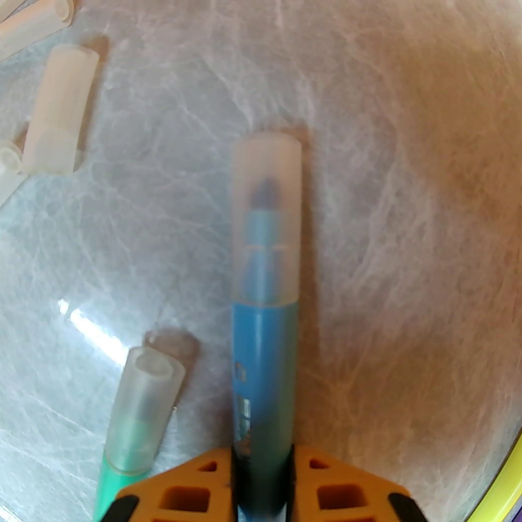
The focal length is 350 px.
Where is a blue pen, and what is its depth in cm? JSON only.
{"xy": [267, 158], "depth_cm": 7.1}
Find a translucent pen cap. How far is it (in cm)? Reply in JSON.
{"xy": [152, 377], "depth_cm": 8.1}
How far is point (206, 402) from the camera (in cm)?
9.0
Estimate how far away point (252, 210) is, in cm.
7.3
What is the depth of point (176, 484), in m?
0.067
